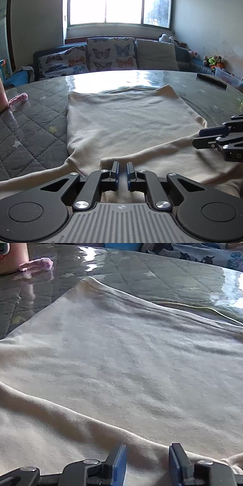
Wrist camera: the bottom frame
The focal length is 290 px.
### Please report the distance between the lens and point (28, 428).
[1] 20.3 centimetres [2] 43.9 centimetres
[1] 20.3 centimetres

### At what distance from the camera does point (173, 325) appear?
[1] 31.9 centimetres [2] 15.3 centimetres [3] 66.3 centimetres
[1] 31.9 centimetres

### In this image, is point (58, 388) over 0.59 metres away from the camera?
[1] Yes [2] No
[2] No

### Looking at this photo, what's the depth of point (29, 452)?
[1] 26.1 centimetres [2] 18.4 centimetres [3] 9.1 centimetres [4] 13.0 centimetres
[2] 18.4 centimetres

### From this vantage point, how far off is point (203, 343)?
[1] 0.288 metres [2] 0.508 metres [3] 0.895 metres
[1] 0.288 metres

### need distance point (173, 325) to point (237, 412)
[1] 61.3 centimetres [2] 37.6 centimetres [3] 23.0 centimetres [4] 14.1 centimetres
[4] 14.1 centimetres

